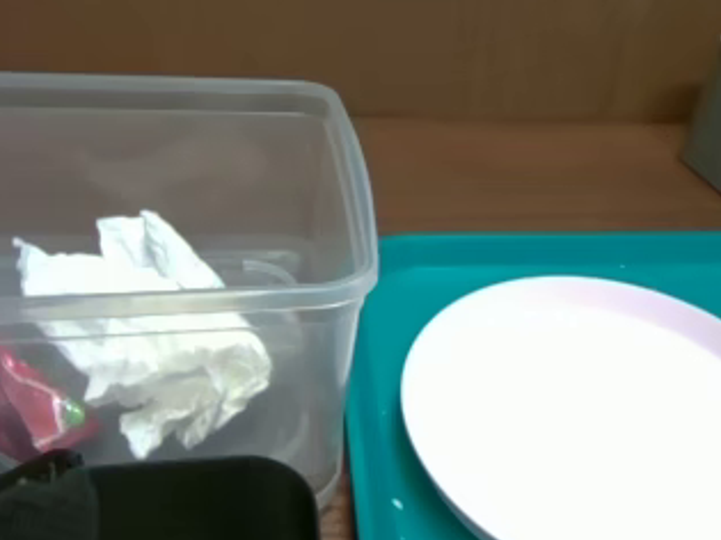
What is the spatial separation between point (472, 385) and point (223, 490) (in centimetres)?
12.7

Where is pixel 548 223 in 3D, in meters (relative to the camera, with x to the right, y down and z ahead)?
(0.127, -0.032, 0.489)

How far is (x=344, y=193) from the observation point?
29.4cm

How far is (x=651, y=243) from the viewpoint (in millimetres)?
446

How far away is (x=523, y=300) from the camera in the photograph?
380 millimetres

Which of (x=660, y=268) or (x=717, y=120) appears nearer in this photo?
(x=660, y=268)

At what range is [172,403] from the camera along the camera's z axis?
26.3 centimetres

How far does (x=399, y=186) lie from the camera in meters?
0.522

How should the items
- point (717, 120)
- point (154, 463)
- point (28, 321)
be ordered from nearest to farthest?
point (28, 321), point (154, 463), point (717, 120)

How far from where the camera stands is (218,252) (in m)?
0.420

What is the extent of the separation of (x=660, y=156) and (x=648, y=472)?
36.0cm

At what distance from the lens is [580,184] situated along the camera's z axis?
0.540 m

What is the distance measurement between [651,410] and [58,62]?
1.605ft

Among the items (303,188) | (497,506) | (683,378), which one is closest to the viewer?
(497,506)

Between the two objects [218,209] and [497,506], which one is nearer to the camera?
[497,506]

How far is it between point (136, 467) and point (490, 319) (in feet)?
0.601

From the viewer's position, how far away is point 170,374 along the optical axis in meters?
0.254

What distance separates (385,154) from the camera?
56.3cm

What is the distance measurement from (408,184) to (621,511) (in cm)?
29.3

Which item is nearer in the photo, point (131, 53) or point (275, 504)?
point (275, 504)

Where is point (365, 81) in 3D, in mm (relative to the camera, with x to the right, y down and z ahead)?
(5, -154, 603)

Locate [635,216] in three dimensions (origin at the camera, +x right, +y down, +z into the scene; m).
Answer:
(0.194, -0.038, 0.504)
